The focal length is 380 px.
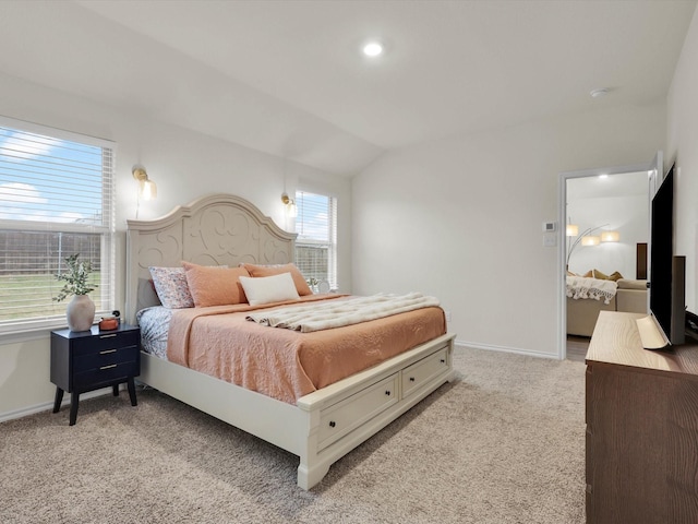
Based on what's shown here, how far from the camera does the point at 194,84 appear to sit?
3135 mm

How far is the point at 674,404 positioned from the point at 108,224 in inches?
142

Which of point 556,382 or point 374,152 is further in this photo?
point 374,152

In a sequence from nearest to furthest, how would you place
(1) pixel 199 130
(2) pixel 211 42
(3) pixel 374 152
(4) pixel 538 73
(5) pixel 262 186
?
(2) pixel 211 42
(4) pixel 538 73
(1) pixel 199 130
(5) pixel 262 186
(3) pixel 374 152

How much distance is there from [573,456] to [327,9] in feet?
9.65

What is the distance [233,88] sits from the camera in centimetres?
334

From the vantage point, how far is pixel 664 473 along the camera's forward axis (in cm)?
122

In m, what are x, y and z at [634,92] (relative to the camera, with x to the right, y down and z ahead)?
(2.53, -1.51, 3.38)

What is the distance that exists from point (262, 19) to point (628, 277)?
8.27 metres

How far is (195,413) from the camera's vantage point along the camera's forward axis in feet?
8.71

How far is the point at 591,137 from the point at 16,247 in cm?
503

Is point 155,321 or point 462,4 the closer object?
point 462,4

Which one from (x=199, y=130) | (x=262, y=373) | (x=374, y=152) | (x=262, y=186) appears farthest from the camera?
(x=374, y=152)

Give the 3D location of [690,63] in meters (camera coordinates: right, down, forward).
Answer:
(2.10, -1.21, 2.33)

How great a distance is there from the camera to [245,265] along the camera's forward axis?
12.1 ft

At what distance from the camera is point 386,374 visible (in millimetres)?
2400

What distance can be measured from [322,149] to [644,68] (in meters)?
3.13

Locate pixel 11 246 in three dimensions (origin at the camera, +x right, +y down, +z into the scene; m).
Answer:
(-2.29, -0.11, 2.58)

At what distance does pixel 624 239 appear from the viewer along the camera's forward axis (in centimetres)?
780

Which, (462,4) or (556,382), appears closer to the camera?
(462,4)

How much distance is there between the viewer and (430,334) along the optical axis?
10.0 ft

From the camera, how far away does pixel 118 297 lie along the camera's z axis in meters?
3.13

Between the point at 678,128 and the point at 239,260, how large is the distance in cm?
382
